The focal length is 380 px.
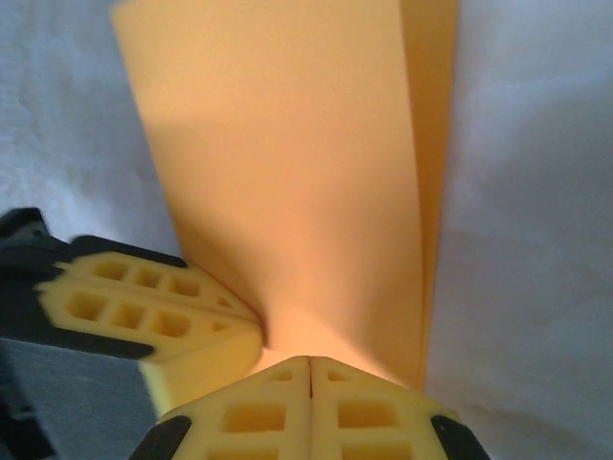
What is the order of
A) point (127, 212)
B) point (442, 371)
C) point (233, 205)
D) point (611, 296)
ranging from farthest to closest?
point (127, 212), point (233, 205), point (442, 371), point (611, 296)

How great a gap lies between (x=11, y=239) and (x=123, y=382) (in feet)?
0.264

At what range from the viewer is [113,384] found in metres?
0.097

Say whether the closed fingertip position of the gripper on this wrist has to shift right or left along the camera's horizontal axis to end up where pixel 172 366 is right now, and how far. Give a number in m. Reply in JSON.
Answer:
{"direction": "left", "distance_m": 0.036}

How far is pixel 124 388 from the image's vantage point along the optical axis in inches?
3.84

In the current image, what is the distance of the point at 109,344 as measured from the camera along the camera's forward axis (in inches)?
3.77

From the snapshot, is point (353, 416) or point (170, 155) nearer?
point (353, 416)

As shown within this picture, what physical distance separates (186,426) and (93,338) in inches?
1.94

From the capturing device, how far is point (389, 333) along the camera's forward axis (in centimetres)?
9.4

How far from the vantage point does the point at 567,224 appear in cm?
6.5

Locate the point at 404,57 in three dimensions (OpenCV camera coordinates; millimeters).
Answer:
(18, -33, 70)

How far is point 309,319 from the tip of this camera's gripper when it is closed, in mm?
20

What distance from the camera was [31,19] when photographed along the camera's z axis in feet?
0.731

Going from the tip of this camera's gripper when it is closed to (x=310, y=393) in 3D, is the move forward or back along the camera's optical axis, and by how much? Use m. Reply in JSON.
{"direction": "back", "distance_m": 0.021}

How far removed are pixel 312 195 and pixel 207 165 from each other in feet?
0.114

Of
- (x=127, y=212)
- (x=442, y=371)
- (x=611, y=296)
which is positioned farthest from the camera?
(x=127, y=212)

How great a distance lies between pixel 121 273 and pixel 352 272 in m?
0.080

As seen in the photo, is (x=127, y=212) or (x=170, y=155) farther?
(x=127, y=212)

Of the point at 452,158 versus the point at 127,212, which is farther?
the point at 127,212

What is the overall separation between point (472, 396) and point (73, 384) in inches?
3.84

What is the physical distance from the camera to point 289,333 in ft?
0.389

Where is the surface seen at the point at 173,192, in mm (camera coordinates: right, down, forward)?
(-43, -14, 123)

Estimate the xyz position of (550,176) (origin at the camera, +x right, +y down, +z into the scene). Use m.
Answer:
(0.043, -0.010, 0.065)

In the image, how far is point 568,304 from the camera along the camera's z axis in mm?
67

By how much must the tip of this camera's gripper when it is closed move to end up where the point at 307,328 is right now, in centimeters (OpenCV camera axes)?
(0.0, -0.7, 1.9)

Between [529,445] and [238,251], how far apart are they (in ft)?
0.286

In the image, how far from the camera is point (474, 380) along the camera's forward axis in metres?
0.082
